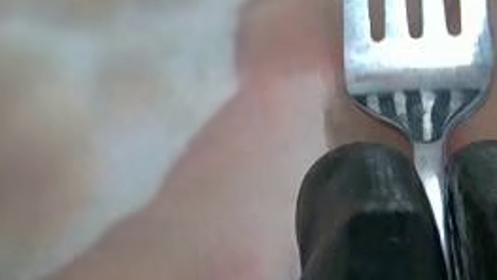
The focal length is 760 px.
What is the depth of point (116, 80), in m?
0.14
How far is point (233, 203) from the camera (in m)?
0.13
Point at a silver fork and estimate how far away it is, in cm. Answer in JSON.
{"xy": [422, 84], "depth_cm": 12.7}
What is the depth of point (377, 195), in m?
0.08
